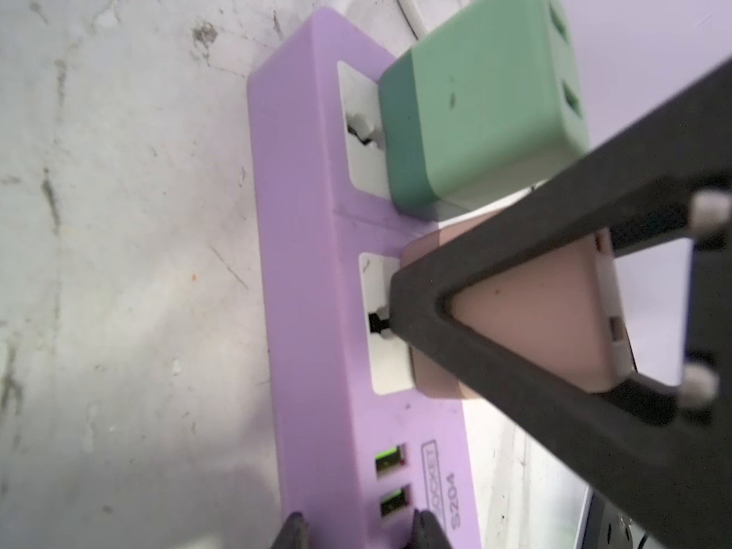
To bring the purple power strip @ (323,223) into the middle of the view after focusing on the green plug @ (484,125), should I tell the operator to pan right or left?
A: right B: left
B
Cutting a strip off one side of this photo to lose the purple power strip @ (323,223) but keep the green plug @ (484,125), which side should I cut, left or right?
A: right B: left
B
